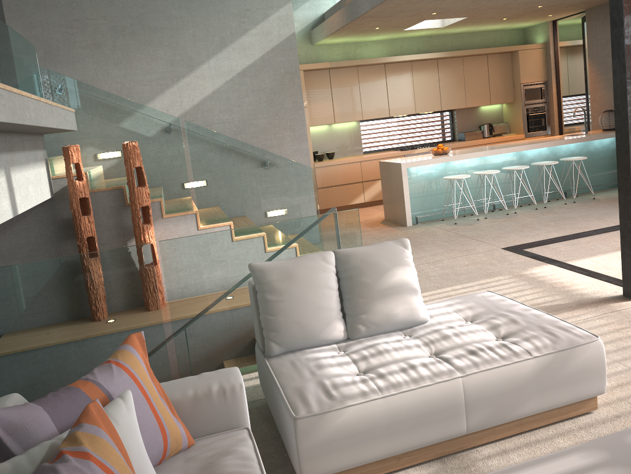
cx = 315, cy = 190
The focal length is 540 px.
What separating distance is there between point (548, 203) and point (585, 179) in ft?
2.11

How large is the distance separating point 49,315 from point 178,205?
2311 millimetres

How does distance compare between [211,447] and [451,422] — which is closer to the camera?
[211,447]

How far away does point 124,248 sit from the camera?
131 inches

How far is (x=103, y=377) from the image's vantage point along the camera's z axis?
1.92 m

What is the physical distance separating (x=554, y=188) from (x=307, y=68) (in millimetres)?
4399

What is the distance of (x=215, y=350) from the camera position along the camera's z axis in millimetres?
3543

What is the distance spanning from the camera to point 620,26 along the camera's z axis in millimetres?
3867

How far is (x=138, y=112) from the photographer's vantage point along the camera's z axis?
17.3 feet

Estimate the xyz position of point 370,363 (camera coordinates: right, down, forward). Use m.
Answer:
(0.27, 0.84, 2.68)

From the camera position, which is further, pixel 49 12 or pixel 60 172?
pixel 49 12

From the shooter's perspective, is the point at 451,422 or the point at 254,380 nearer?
the point at 451,422

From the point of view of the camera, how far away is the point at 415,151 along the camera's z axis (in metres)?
9.80

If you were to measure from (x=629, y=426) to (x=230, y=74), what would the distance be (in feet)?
18.2

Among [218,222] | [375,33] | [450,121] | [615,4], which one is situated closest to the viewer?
[615,4]

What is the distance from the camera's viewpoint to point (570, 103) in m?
11.5

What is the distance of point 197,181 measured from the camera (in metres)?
5.50

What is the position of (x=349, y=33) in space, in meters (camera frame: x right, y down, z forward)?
(0.54, -2.55, 8.80)

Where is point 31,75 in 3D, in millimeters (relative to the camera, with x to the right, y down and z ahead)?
(-2321, -942, 4445)

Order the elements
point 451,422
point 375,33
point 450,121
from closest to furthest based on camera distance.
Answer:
point 451,422 → point 375,33 → point 450,121

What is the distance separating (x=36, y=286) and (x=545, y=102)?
387 inches

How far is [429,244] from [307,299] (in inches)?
152

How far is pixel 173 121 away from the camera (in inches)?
212
